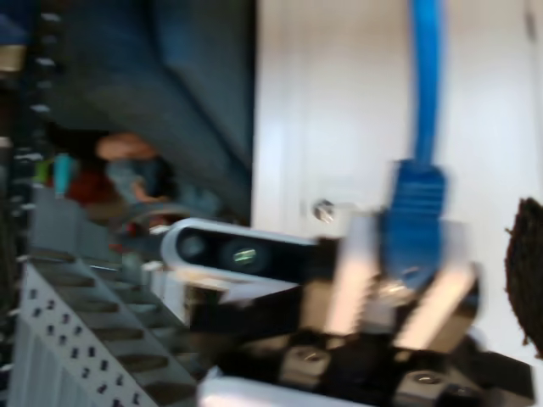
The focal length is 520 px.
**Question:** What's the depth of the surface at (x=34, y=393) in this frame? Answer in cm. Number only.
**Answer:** 358.4

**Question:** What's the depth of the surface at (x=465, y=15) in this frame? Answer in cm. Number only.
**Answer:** 173.7

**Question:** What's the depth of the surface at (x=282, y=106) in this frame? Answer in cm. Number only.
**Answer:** 189.4

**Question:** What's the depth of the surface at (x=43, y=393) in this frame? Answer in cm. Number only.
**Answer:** 357.6

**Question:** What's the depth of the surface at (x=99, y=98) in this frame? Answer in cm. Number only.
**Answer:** 107.1

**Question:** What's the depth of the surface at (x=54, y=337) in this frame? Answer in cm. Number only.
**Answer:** 368.4

